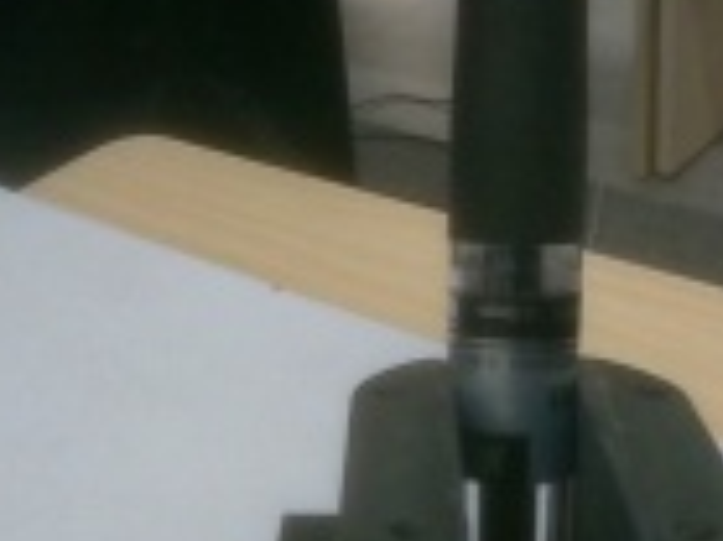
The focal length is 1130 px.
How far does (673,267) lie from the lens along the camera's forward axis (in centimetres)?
165.0

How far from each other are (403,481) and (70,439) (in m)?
0.282

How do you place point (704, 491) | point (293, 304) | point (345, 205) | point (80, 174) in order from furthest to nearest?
point (80, 174), point (345, 205), point (293, 304), point (704, 491)

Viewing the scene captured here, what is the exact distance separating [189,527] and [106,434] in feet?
0.179

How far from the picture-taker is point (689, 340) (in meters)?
0.383

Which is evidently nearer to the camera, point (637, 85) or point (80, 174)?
point (80, 174)

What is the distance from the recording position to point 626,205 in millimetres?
1808

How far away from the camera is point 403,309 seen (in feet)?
1.369

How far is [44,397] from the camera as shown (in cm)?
36.7

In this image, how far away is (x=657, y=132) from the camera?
1825 mm

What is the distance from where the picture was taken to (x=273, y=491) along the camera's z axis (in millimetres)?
315

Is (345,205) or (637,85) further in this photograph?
(637,85)

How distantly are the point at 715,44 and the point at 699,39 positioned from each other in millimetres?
64

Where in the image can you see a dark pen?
(522, 70)

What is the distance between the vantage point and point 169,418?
1.148ft

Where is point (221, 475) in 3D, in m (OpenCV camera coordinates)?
(-0.040, 0.060, 0.324)

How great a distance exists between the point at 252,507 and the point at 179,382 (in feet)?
0.223

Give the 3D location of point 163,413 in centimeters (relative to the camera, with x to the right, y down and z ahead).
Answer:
(-6.1, 4.5, 35.2)
